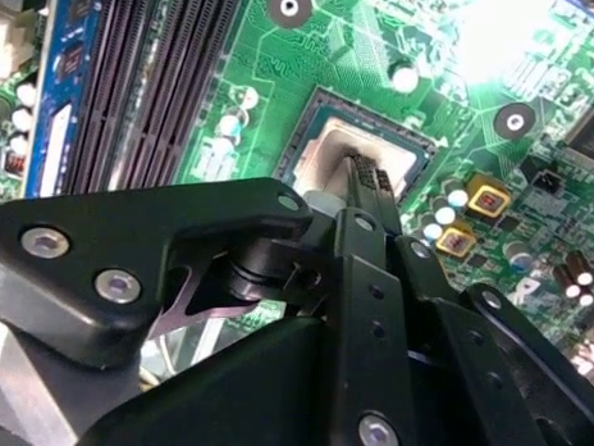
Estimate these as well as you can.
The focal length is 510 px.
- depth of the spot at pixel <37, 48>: 14.3cm
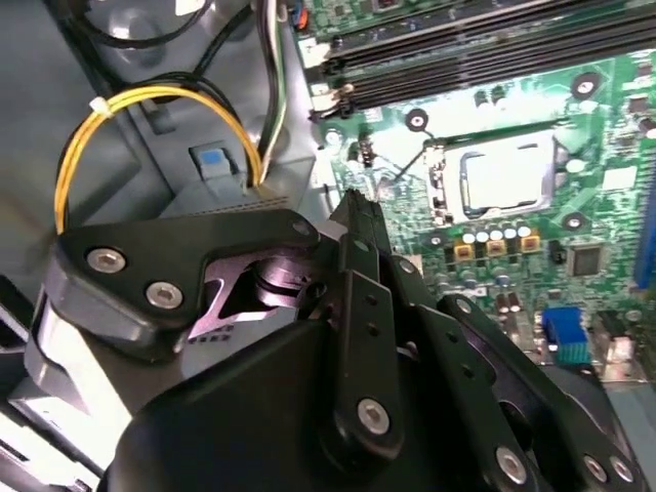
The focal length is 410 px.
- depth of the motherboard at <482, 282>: 25.9cm
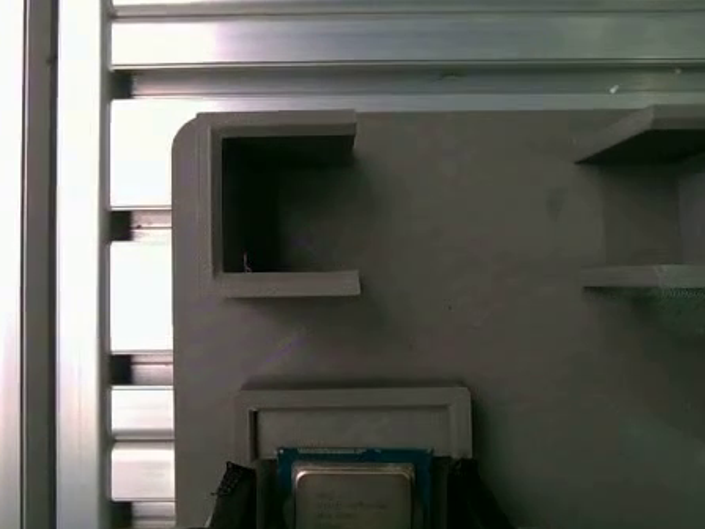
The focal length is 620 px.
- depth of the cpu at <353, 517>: 15.0cm
